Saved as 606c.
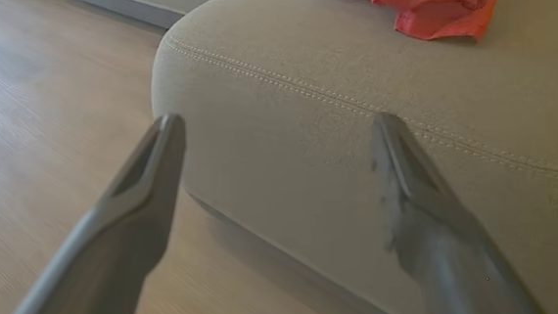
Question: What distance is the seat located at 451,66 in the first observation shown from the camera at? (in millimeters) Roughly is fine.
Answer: 412 mm.

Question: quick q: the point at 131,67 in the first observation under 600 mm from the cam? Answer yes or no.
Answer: No.

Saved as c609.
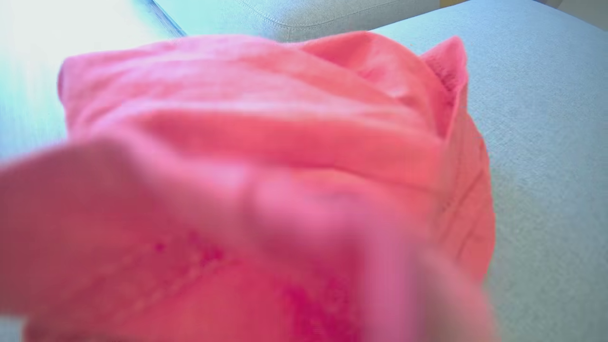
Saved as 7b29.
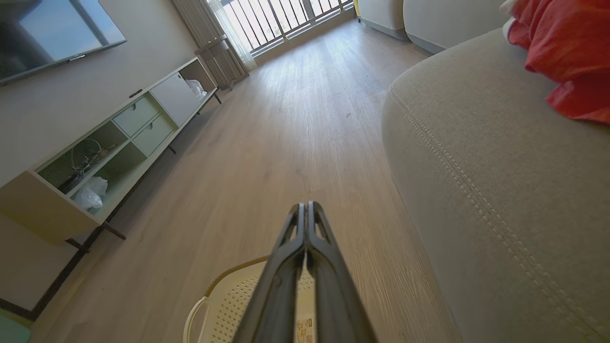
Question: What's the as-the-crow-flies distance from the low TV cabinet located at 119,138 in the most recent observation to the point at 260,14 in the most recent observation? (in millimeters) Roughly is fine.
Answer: 2482 mm.

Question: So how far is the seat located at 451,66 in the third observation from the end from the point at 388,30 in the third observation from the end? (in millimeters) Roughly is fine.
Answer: 80 mm.

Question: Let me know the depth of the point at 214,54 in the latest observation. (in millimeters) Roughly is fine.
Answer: 2710 mm.

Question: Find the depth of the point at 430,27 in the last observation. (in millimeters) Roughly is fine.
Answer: 1011 mm.

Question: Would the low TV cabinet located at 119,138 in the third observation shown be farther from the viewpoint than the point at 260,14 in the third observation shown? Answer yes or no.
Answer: No.

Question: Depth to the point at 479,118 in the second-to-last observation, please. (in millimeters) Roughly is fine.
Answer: 255 mm.

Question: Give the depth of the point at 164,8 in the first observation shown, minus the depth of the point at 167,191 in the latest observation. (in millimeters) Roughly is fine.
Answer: -248 mm.

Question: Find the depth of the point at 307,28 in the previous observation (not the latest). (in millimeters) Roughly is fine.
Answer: 419 mm.

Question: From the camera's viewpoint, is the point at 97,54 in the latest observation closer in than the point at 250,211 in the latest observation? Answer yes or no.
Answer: No.

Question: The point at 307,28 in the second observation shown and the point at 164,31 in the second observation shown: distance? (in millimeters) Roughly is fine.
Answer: 921 mm.

